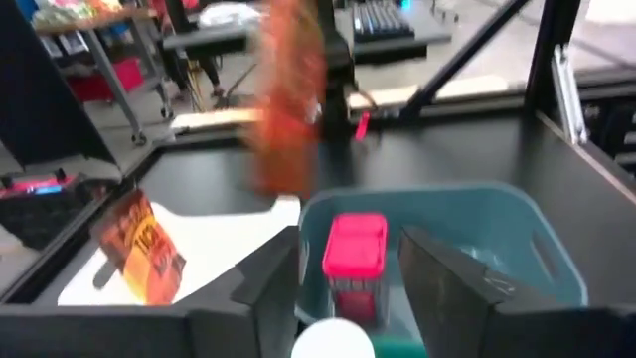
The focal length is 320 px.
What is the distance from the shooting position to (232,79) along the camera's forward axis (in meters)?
3.697

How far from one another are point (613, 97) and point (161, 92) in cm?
348.5

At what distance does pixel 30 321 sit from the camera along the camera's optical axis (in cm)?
3.5

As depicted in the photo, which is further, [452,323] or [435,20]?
[435,20]

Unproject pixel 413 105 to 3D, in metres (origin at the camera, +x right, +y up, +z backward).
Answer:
(0.168, 0.137, -0.580)

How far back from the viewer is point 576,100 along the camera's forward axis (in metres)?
0.483

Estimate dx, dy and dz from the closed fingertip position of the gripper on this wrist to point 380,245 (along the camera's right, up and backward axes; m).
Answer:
(0.038, -0.032, -0.153)

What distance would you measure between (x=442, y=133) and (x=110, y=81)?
277.9cm

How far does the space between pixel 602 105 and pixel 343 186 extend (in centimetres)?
48.2

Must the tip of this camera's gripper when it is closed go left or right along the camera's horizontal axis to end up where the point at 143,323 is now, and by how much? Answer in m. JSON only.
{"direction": "left", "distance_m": 0.030}

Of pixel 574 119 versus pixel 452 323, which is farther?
pixel 574 119

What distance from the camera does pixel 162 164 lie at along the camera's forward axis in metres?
0.616

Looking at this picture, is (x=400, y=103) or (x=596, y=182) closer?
(x=596, y=182)

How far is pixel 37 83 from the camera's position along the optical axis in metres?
2.221

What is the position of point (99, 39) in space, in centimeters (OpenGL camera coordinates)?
(-184.1, 118.6, -265.1)

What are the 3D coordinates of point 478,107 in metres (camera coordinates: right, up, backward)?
(0.283, 0.133, -0.575)

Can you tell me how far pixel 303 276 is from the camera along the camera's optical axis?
0.892 feet

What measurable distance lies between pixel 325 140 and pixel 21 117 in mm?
3007

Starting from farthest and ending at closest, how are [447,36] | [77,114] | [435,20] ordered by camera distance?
[77,114] > [435,20] > [447,36]

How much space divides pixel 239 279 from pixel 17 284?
1.606 feet

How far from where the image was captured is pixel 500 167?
1.483ft

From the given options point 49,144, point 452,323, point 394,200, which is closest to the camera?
point 452,323

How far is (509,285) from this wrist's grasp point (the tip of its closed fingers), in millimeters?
53

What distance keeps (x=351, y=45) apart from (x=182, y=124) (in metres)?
0.475

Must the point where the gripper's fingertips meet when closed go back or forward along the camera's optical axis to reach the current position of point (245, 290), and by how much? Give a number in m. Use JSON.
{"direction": "back", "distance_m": 0.047}

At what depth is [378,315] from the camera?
0.272m

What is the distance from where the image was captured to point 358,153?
1.765ft
